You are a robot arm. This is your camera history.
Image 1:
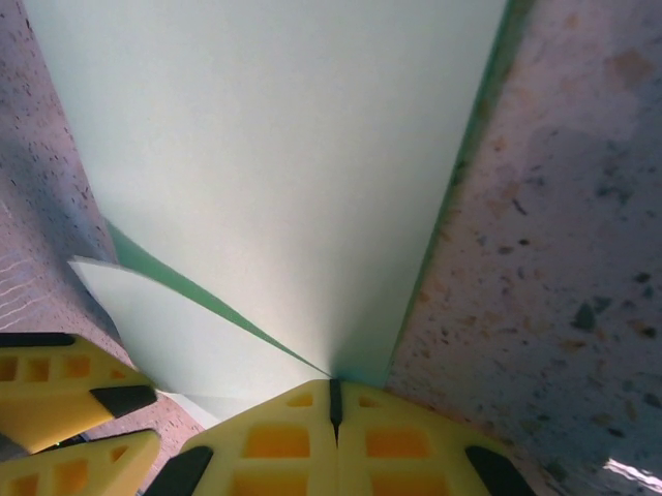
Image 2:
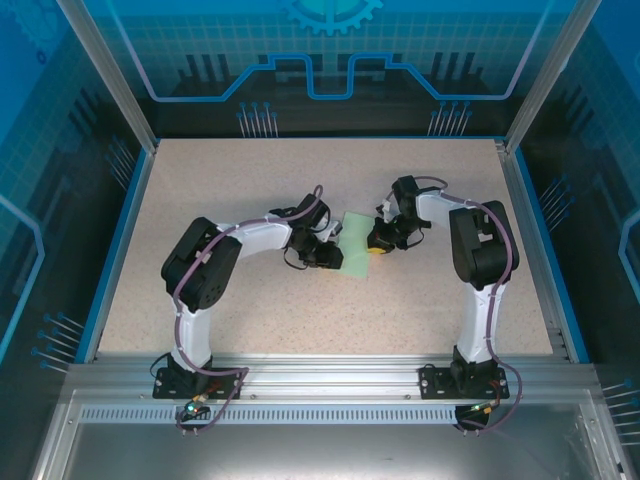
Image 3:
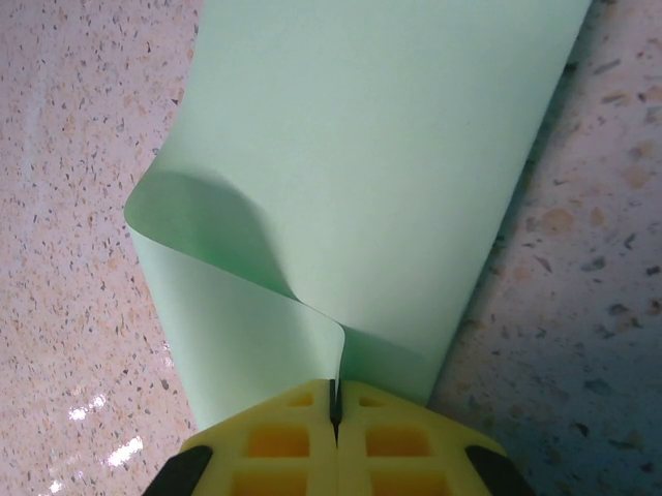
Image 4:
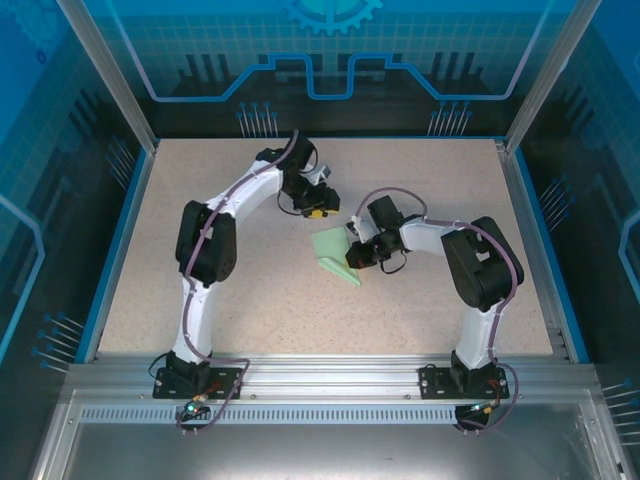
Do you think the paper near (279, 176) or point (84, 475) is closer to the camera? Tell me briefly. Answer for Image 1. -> The paper near (279, 176), it seems.
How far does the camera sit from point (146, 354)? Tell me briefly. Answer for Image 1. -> Looks like 16.5 centimeters.
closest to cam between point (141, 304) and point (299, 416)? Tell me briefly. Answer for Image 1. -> Going with point (299, 416).
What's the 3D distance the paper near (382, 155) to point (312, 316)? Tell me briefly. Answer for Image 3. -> The distance is about 4.0 centimeters.
